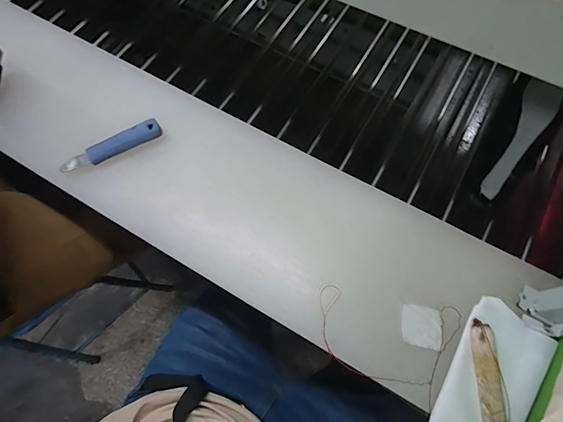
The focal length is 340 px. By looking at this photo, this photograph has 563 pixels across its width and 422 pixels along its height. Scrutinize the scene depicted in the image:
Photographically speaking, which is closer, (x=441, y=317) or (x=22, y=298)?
(x=441, y=317)

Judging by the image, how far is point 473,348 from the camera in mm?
407

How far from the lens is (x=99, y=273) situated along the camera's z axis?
0.722 meters

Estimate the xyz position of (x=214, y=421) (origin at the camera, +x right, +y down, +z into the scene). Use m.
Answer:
(-0.083, 0.266, 0.438)

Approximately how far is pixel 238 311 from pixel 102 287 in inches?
31.70

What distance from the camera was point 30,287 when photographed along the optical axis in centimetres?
65.3

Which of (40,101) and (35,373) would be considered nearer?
(40,101)

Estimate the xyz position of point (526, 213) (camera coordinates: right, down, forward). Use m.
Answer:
(0.387, 0.003, 0.511)

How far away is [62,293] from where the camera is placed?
2.290 feet

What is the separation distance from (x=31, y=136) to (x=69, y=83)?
0.115 m

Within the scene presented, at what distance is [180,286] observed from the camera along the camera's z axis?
1.219 metres

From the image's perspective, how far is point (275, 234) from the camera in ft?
1.684

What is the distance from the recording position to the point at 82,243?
0.693 metres

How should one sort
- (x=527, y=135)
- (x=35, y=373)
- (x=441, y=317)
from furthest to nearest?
(x=35, y=373) → (x=527, y=135) → (x=441, y=317)

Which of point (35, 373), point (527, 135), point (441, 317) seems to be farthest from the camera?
point (35, 373)

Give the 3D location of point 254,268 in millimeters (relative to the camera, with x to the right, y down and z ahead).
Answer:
(-35, 80, 479)

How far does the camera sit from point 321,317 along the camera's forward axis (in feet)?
1.465

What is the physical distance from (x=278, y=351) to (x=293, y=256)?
0.211 m

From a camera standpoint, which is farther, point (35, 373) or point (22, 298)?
point (35, 373)

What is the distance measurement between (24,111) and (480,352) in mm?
800

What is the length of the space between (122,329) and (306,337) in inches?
37.99

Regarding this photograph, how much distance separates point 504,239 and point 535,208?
0.064 metres

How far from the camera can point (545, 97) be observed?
0.498 m
